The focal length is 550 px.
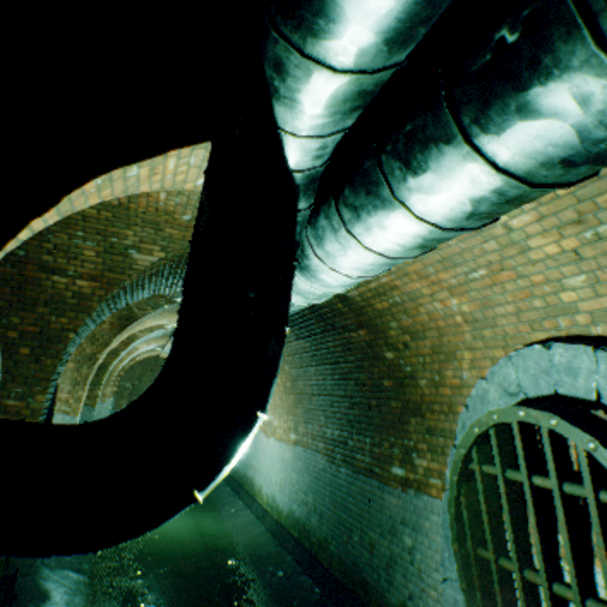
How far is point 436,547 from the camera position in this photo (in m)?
6.21

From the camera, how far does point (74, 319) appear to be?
6590mm

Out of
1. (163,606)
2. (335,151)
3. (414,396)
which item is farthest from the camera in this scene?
(163,606)

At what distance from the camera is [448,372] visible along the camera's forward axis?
5971 mm

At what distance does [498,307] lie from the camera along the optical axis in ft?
15.6

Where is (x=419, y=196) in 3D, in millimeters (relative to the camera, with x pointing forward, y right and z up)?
(2061, 420, 403)

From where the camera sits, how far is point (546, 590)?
4126 millimetres

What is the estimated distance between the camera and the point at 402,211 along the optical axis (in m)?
2.22

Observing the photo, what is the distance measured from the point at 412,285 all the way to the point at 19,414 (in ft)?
16.1

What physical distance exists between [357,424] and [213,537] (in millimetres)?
5558

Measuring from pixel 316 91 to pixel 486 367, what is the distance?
398 centimetres

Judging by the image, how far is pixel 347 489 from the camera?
876 cm

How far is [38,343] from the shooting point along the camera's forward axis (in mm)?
6584

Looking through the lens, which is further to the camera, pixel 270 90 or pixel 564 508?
pixel 564 508

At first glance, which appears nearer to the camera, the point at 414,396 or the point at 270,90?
the point at 270,90

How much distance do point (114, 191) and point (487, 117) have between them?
256 cm

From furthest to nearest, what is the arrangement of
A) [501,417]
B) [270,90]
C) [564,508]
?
[501,417], [564,508], [270,90]

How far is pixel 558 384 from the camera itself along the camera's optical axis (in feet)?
13.8

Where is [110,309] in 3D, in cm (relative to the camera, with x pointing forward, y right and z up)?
(754, -274, -7)

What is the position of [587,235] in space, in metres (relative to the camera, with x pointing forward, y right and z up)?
(3.57, 1.75, 0.44)

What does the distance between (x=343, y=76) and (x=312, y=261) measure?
1453 millimetres

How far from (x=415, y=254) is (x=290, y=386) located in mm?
9656

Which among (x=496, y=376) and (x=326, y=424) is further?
(x=326, y=424)
